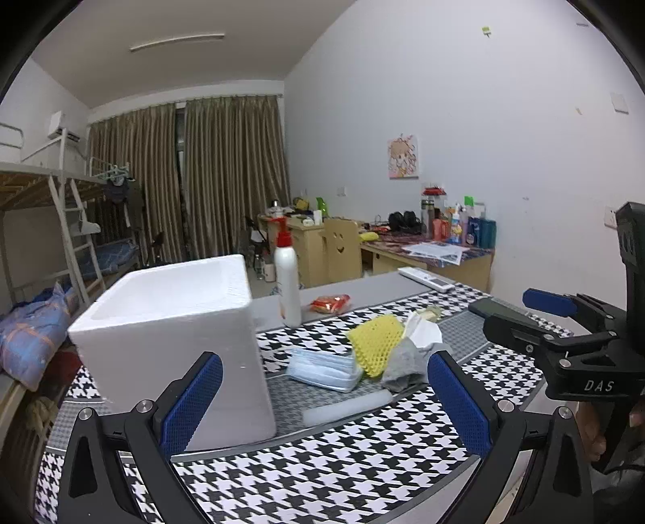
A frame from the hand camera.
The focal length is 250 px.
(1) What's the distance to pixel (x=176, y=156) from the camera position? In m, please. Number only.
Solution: 2.851
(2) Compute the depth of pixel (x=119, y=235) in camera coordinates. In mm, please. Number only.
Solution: 2675
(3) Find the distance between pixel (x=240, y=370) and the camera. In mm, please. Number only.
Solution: 182
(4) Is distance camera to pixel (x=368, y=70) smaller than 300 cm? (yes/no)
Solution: Yes
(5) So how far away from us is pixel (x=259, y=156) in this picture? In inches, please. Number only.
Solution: 133.0
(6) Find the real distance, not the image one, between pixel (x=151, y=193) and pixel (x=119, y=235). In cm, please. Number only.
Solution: 78.8
